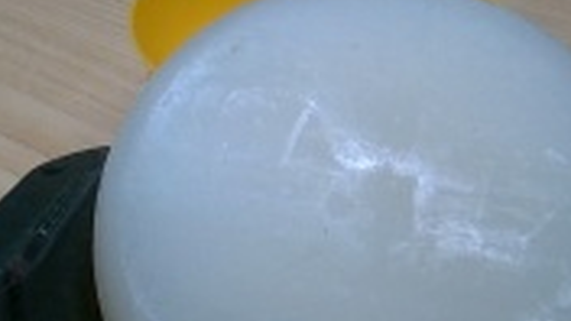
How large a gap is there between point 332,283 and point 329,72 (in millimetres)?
23

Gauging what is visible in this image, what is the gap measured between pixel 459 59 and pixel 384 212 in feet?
0.067

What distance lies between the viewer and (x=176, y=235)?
73 mm

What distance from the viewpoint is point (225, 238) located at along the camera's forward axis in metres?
0.072

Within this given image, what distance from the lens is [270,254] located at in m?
0.071

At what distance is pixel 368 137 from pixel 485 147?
1.2 centimetres

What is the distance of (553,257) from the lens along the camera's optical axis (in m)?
0.070

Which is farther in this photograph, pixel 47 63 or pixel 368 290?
pixel 47 63

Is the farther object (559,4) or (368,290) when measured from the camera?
(559,4)

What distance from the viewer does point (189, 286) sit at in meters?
0.072

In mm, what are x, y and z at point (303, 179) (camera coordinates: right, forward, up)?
(2, 73, -2)

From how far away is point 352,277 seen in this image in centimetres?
6.9

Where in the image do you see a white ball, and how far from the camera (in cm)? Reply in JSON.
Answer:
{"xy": [374, 251], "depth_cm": 7.0}

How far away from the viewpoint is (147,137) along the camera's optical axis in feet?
0.258

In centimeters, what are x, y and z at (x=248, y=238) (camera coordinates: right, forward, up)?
(-0.4, 7.2, -0.8)

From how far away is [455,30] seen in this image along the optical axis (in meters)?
0.081

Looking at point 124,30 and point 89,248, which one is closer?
point 89,248

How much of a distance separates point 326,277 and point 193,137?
2.1cm
